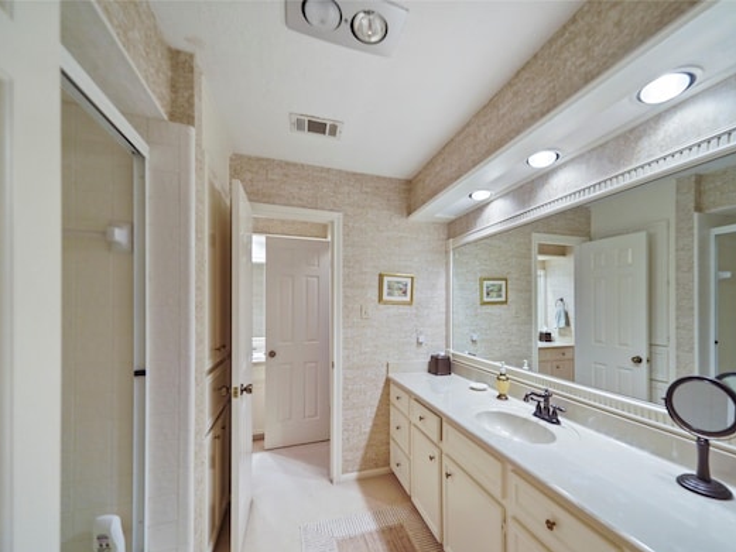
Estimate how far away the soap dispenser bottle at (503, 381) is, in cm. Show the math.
Edge pixels: (503, 362), (503, 400)
Physical span ≈ 22.4 cm
Span in pixels = 400 - 362 = 38 px
Focal length ≈ 320 px
Distance from the camera = focal length × physical span / span in pixels = 320 × 22.4 / 38 = 188.6 cm
